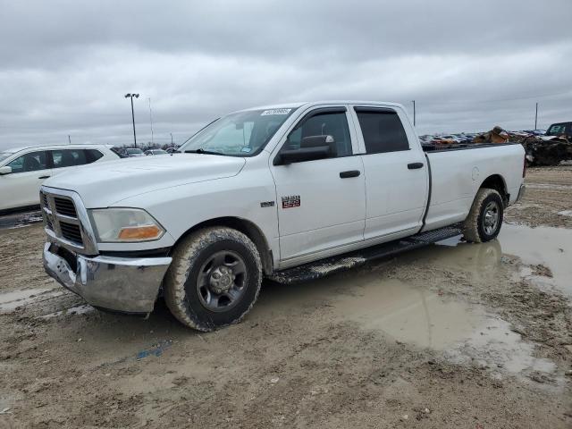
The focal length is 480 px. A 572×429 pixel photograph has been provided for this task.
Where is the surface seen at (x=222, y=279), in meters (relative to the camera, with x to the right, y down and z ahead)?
(-0.51, 0.53, 3.85)

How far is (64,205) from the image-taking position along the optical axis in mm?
3736

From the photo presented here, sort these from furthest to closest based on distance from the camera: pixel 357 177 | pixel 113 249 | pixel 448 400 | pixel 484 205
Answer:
pixel 484 205 > pixel 357 177 > pixel 113 249 > pixel 448 400

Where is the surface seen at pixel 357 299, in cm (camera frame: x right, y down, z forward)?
(69, 83, 460)

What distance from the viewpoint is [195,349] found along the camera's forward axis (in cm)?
360

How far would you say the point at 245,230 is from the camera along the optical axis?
418 centimetres

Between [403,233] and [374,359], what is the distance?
2.29 meters

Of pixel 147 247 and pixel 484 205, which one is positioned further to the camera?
pixel 484 205

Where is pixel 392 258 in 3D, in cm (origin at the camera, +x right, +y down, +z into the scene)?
(135, 56, 600)

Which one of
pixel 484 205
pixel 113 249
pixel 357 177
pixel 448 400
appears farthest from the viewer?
pixel 484 205

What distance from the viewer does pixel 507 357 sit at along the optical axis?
11.1 feet

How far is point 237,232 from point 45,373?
1.71 metres

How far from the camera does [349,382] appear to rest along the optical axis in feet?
10.1

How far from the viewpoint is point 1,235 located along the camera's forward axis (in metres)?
8.88

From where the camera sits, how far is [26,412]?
2877mm

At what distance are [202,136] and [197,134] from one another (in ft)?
0.54

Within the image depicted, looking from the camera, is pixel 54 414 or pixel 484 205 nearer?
pixel 54 414

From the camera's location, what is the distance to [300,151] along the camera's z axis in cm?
411

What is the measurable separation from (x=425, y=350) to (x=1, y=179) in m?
9.84

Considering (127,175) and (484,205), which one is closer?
(127,175)

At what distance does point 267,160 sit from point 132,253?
1404 millimetres

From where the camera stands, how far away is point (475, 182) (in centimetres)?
626

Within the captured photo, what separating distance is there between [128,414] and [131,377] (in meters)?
0.45
